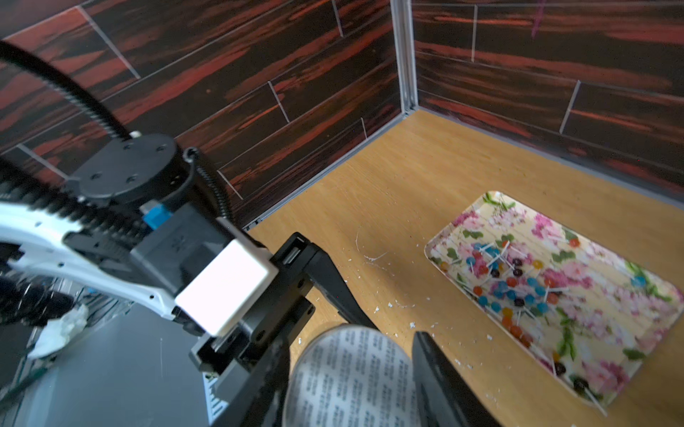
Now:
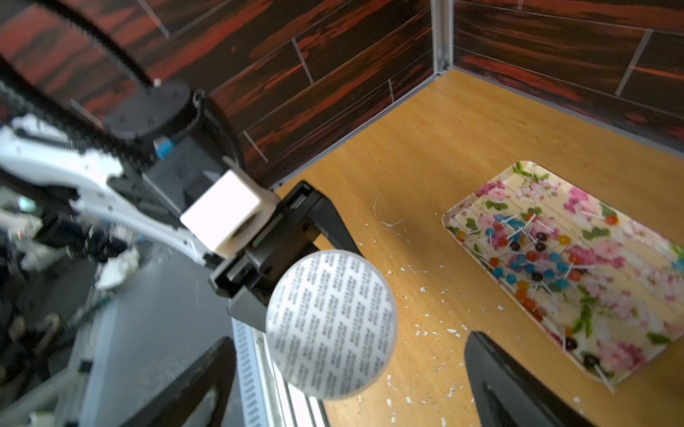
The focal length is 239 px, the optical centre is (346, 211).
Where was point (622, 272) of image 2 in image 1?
[592, 291]
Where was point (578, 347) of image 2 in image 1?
[567, 371]
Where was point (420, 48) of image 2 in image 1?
[388, 91]
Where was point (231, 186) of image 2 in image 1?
[236, 258]
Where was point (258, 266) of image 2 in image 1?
[249, 333]
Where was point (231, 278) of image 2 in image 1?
[216, 348]
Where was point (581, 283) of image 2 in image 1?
[559, 305]
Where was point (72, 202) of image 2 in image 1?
[11, 261]
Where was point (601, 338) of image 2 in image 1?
[585, 359]
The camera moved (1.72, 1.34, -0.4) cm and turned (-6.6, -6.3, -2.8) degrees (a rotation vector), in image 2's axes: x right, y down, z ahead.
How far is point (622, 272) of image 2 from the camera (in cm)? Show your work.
In image 1: (592, 291)
Lens distortion: small
Without the rotation = (592, 291) rotated by (6.6, 6.3, 2.8) degrees = (638, 283)
Parallax in x = 638 - 622 = 16 px
Pixels from centre = 638 - 346 = 292 px
Depth = (focal length * move right - pixels from centre * move ahead) / parallax = (239 * 1.72 - 292 * (-0.4)) / 16 = (411.08 - (-116.8)) / 16 = 527.88 / 16 = 33.0 cm
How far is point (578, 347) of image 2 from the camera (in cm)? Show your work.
In image 1: (567, 371)
Lens distortion: small, but non-square pixels can throw off triangulation
Depth ≈ 31.5 cm
